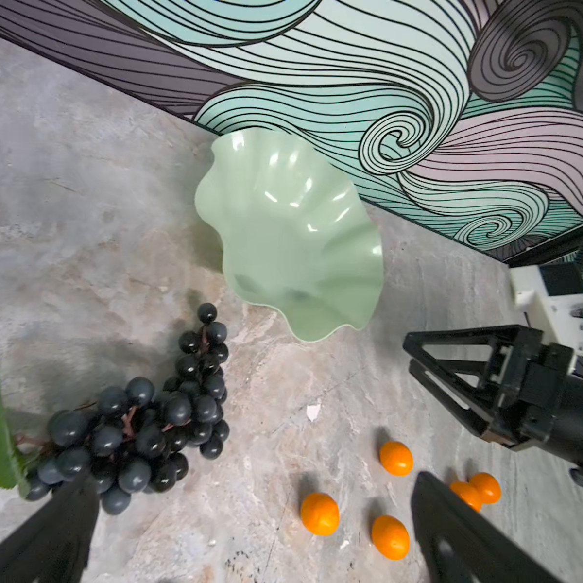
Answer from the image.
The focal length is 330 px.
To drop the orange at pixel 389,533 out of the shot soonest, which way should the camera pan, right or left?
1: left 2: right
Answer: 1
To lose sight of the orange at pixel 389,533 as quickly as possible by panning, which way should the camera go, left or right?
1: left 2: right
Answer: 1
